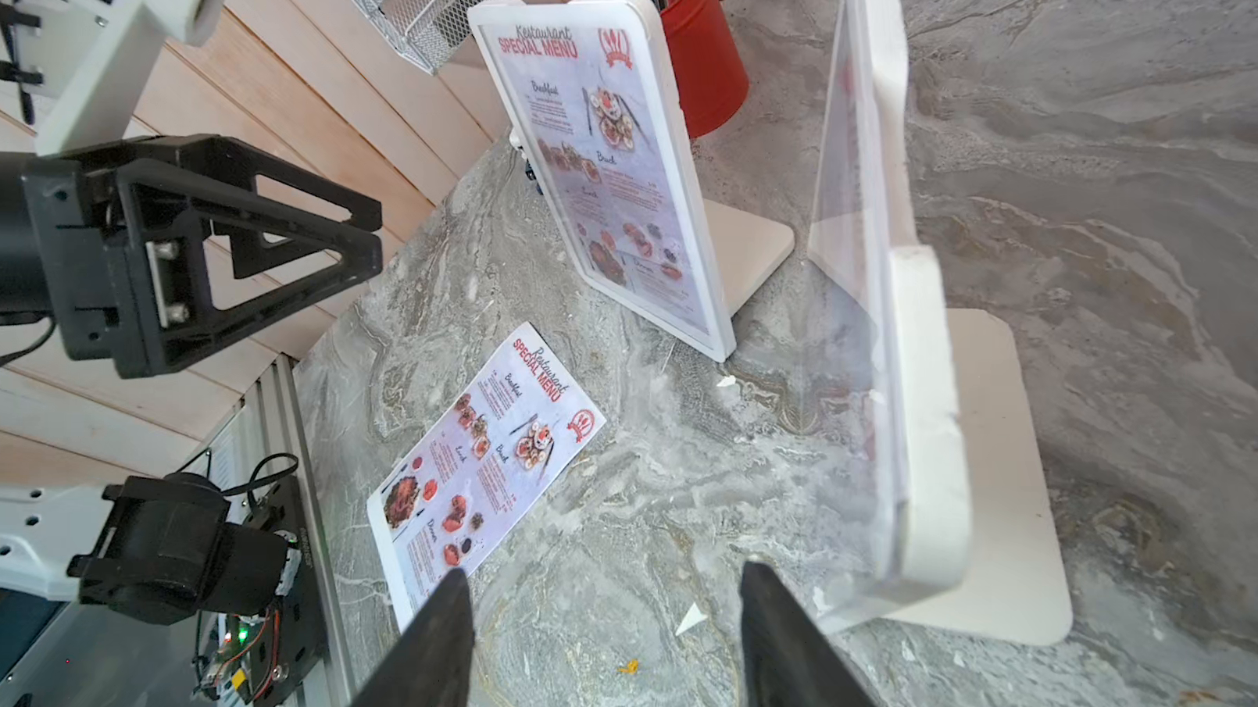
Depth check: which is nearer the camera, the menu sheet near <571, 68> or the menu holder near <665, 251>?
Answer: The menu sheet.
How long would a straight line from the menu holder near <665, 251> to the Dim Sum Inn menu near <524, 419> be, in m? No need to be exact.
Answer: 0.19 meters.
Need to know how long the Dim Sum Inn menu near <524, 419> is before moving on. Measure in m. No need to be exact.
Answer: 0.21 meters.
